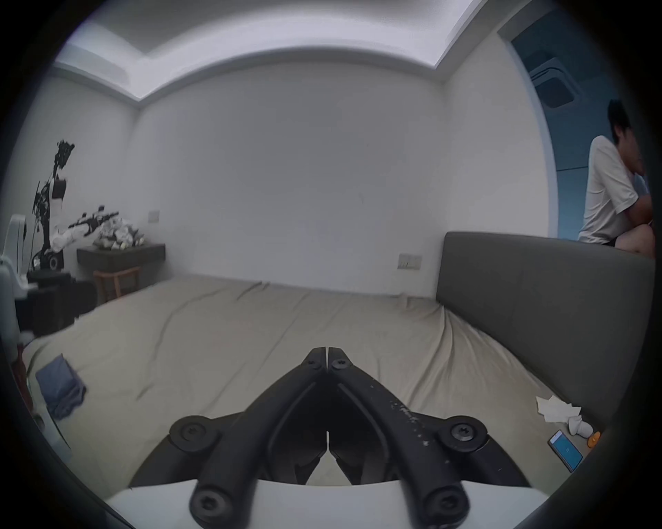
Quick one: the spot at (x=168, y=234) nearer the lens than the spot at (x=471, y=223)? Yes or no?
no

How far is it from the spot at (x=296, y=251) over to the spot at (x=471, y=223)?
1.15 metres

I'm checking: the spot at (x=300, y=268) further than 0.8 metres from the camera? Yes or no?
yes

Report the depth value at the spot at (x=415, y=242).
1.28 metres

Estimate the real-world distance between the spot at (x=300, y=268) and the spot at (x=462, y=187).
1.25 metres

